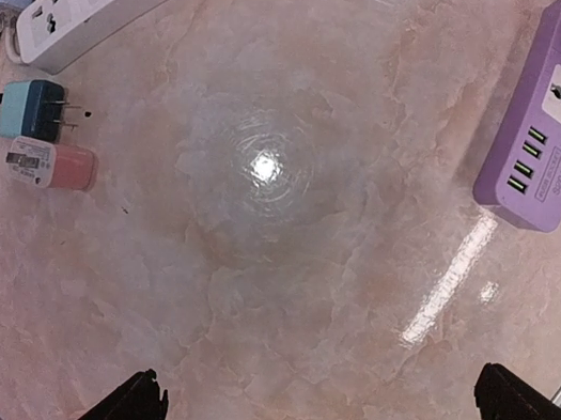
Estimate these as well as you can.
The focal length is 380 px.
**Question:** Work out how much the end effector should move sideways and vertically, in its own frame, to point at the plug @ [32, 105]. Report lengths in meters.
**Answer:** left 0.18 meters; up 0.06 meters

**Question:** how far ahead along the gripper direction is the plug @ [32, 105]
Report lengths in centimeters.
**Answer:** ~14 centimeters

